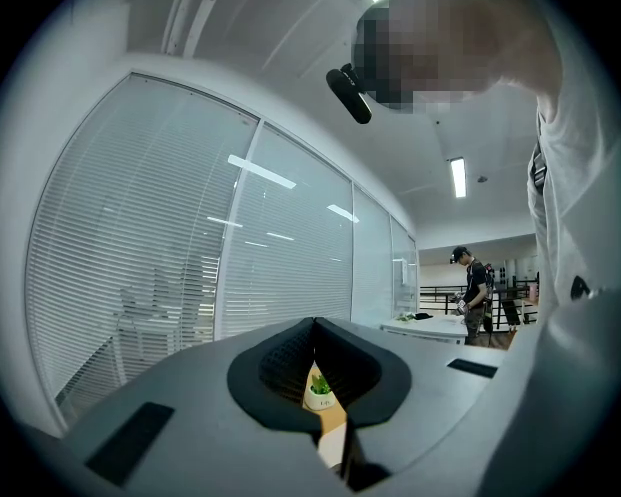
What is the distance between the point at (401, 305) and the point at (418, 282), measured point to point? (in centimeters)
roughly 154 centimetres
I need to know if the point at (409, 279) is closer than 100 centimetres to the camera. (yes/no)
no
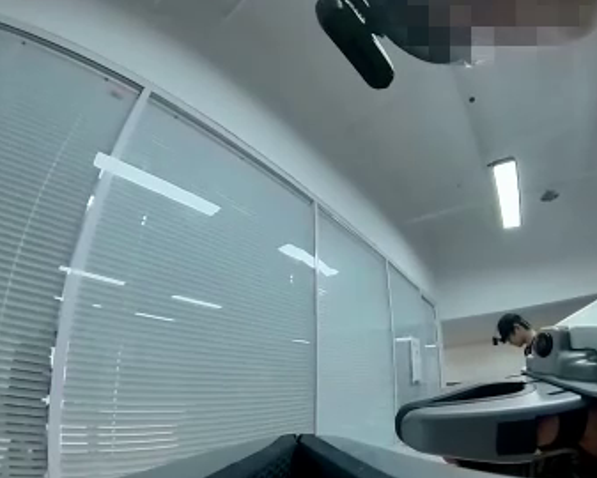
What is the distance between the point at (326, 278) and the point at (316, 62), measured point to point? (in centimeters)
roughly 190 centimetres
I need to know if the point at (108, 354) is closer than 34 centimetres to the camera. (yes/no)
no
